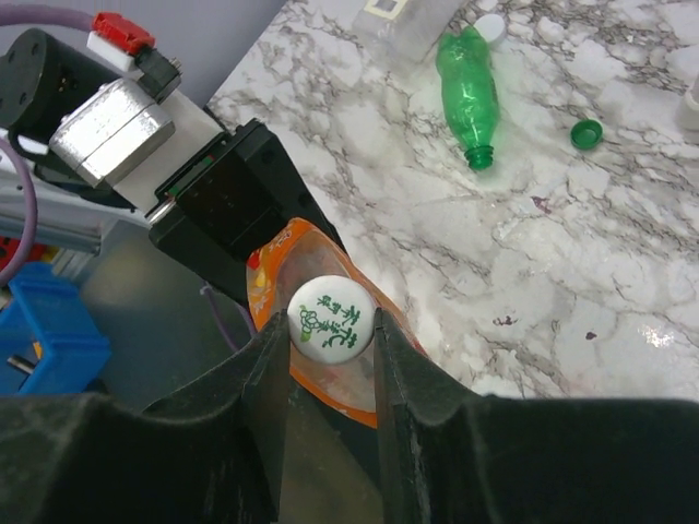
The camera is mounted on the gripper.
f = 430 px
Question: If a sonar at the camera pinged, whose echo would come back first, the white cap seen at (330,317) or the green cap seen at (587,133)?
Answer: the white cap

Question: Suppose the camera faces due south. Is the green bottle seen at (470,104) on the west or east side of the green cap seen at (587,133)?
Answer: east

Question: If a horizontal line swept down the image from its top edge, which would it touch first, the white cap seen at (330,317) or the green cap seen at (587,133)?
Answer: the green cap

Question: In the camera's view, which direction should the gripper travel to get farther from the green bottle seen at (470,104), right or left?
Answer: left

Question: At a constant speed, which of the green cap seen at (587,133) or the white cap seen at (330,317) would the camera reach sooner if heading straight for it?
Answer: the white cap

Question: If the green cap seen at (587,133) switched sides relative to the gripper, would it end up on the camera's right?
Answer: no

